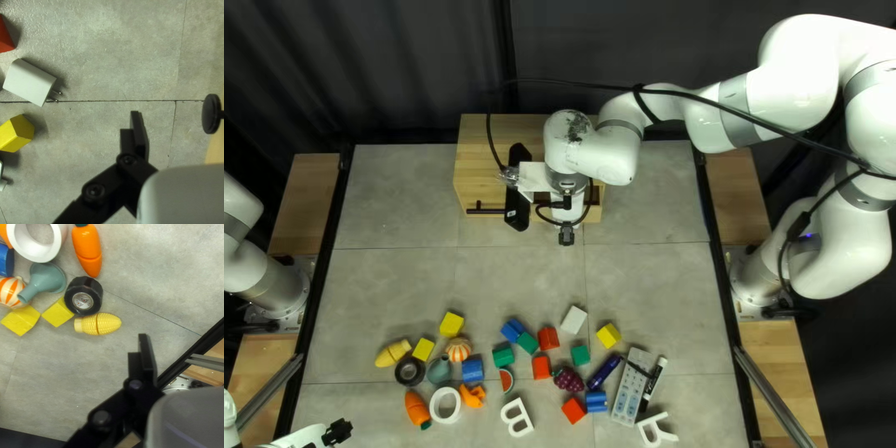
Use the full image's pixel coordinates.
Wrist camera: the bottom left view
Grasp planning: width of the corn @ (99, 324), in millimeters? Roughly is fine. Tell me briefly.
Maybe 37 millimeters.
What's the range from the camera to the corn @ (99, 324), in millimeters? Roughly is fine. Tell me briefly.
Maybe 367 millimeters.
So how long's the corn @ (99, 324), in millimeters? Roughly is fine. Tell me briefly.
Around 81 millimeters long.
